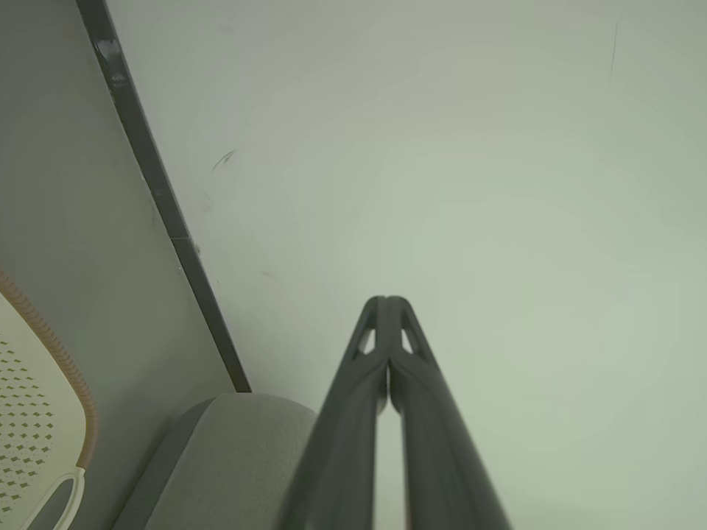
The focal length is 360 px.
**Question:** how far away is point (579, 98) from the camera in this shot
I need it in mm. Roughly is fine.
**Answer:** roughly 362 millimeters

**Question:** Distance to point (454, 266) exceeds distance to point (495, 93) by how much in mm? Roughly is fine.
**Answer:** roughly 88 millimeters

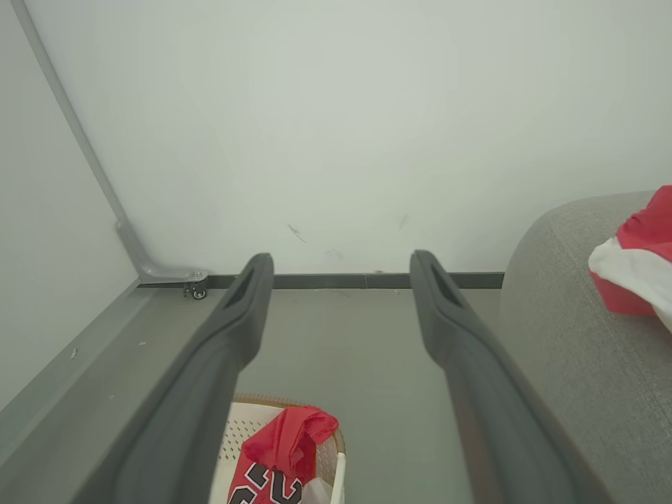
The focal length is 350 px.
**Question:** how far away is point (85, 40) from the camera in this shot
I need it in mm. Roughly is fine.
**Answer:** roughly 746 millimeters

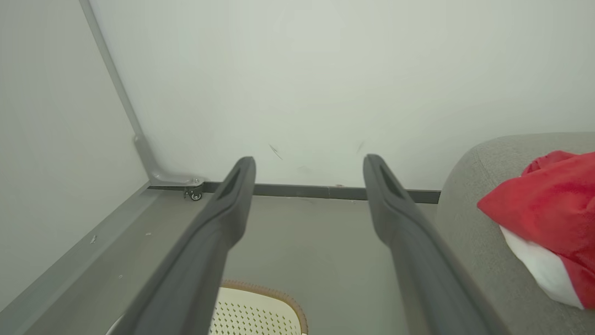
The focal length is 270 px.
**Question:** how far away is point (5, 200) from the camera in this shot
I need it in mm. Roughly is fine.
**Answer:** roughly 584 millimeters

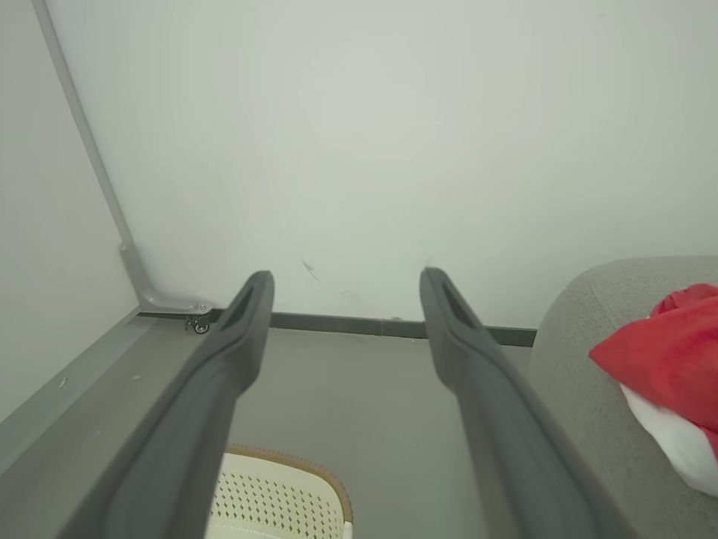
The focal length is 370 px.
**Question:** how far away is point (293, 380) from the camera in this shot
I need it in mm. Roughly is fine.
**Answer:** roughly 804 millimeters

